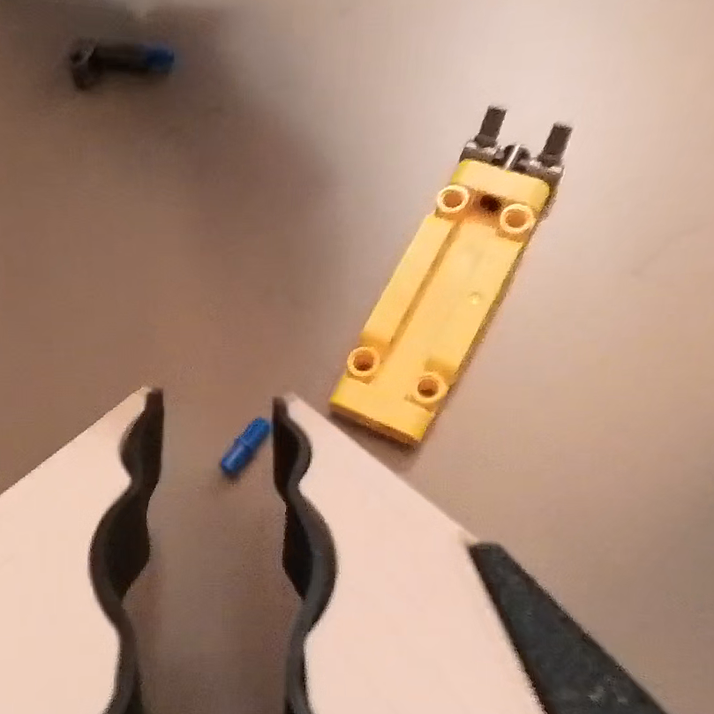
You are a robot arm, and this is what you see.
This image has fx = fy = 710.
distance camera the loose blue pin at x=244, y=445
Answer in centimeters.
Approximately 16.6 centimetres
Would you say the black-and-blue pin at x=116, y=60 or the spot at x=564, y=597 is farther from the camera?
The black-and-blue pin at x=116, y=60
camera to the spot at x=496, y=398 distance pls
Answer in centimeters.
Approximately 17.6 centimetres
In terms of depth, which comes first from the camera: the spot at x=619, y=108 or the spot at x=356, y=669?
The spot at x=356, y=669
